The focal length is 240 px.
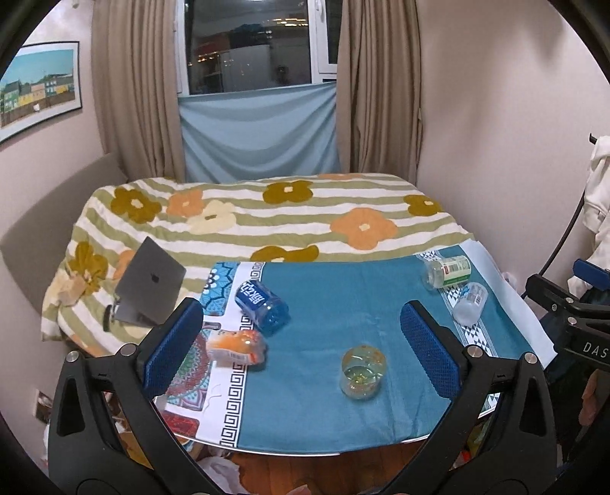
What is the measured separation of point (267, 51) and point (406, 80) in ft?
2.975

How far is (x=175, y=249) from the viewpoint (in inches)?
34.31

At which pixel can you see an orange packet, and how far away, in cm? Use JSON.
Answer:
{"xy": [236, 347], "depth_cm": 30.7}

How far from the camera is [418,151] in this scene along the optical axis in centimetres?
135.9

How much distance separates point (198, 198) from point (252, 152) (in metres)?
0.542

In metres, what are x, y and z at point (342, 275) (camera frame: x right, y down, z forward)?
(0.084, 0.091, 0.494)

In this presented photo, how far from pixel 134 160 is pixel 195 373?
148.4 cm

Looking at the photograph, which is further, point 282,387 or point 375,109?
point 375,109

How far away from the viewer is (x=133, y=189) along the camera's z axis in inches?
41.67

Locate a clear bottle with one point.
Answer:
(471, 303)

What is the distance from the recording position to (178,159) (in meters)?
1.377

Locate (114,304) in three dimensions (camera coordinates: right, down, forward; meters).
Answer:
(-0.679, 0.254, 0.615)

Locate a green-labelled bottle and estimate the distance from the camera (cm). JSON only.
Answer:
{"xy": [448, 270], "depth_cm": 40.6}

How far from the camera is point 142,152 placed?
46.81 inches

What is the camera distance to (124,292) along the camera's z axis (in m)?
0.507

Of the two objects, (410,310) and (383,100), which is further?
(383,100)

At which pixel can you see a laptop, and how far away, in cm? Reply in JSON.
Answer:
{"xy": [151, 282], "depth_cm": 61.8}

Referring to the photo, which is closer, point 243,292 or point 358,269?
point 243,292

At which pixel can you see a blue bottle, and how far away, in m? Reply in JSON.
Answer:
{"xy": [263, 305], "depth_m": 0.367}

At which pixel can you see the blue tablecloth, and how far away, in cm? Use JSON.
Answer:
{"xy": [328, 305], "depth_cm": 43.1}

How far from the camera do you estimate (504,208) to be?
724 mm

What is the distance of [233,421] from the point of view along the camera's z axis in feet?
0.813

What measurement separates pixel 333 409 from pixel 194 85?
68.59 inches
